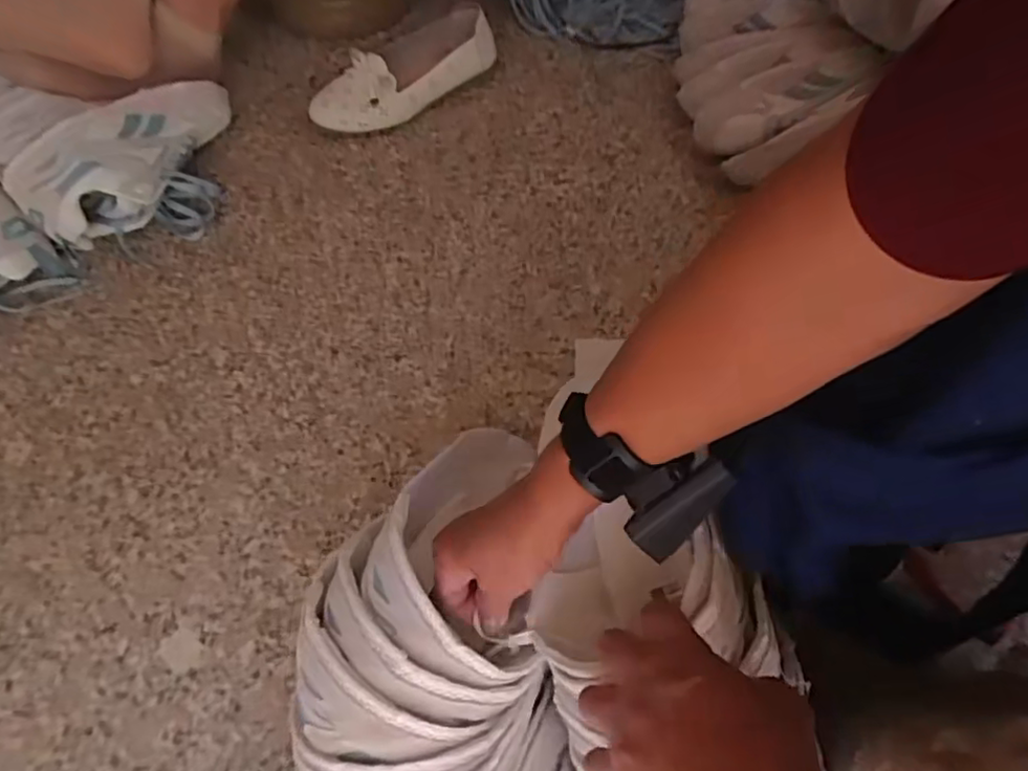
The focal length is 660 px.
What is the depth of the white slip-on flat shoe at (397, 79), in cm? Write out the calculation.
Edges: (309, 117), (495, 41)
Actual size parallel to the image plane ≈ 24.5 cm
Size in the image = √((495 − 309)² + (117 − 41)²) = 201 px
Depth = focal length × actual size / size in the image = 660 × 24.5 / 201 = 80.4 cm
